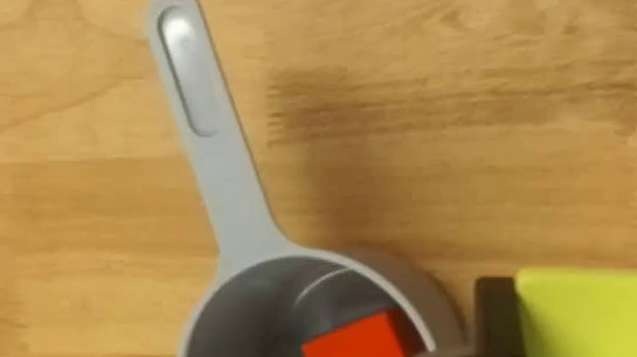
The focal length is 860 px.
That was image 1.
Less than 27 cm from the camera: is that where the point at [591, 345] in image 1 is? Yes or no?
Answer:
yes
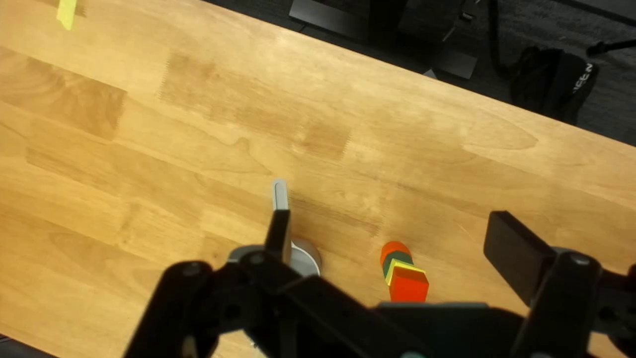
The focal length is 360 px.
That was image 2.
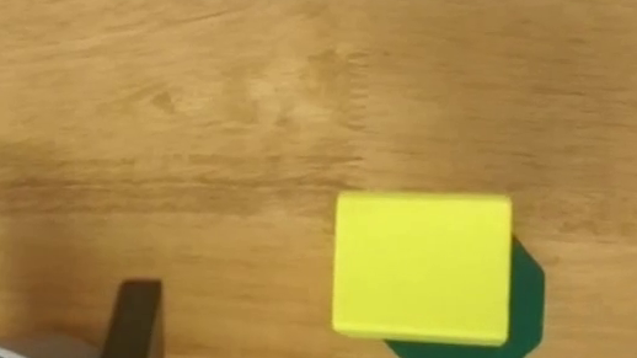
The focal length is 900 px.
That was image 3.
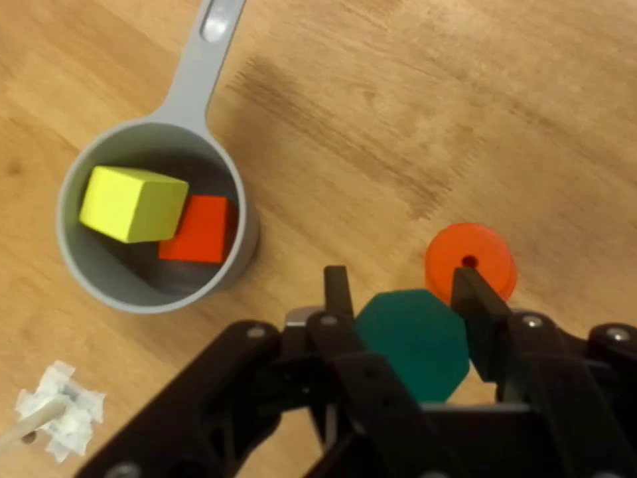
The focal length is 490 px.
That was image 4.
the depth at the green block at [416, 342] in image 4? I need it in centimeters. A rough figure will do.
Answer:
15 cm
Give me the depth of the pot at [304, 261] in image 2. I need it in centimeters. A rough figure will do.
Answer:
49 cm
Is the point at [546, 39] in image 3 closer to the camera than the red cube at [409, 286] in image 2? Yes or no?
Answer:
yes
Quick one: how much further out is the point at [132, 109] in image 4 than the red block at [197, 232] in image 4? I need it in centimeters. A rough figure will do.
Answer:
4 cm
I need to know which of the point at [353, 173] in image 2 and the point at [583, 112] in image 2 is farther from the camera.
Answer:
the point at [583, 112] in image 2
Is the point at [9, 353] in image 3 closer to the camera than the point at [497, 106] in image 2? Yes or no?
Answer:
yes
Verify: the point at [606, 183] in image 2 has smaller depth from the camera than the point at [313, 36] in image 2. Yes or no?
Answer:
yes
